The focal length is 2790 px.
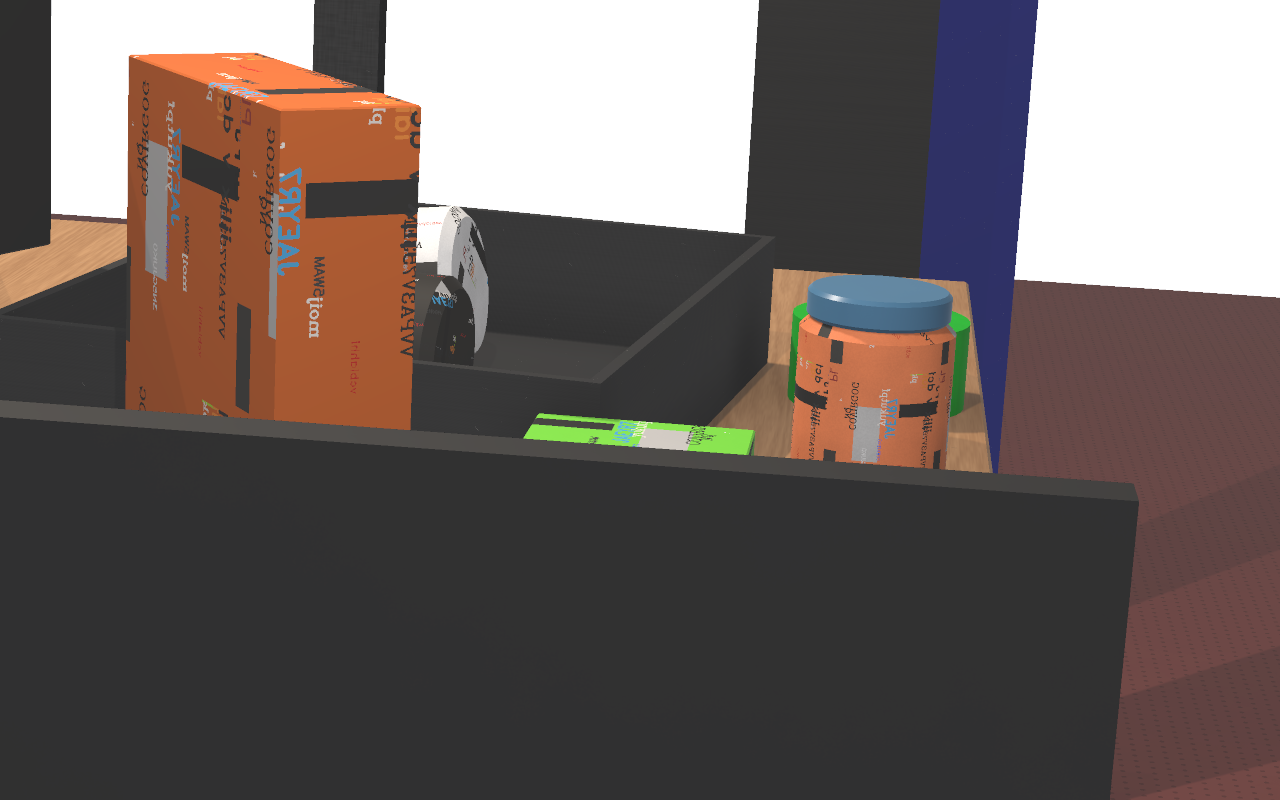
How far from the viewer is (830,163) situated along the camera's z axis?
2.65 meters

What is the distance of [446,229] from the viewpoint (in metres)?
1.49

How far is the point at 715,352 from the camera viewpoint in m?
1.48

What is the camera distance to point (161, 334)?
1.21m

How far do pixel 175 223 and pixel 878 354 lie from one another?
1.133 feet

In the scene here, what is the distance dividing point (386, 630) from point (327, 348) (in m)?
0.29

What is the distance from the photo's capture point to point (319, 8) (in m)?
4.08

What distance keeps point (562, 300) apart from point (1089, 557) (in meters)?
0.86

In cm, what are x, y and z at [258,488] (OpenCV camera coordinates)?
(-11.4, 2.6, 83.5)

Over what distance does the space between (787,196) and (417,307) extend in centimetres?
131.0

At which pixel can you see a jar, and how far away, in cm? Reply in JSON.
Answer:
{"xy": [874, 372], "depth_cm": 132.7}

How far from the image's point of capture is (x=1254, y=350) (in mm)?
5309

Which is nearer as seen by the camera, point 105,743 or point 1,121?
point 105,743

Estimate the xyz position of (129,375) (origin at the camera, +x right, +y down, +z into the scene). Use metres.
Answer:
(-0.228, -0.011, 1.245)

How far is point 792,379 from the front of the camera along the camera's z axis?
1.54 metres

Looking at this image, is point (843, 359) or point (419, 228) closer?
point (843, 359)

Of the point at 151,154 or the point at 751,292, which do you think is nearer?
the point at 151,154

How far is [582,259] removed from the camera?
1643 millimetres
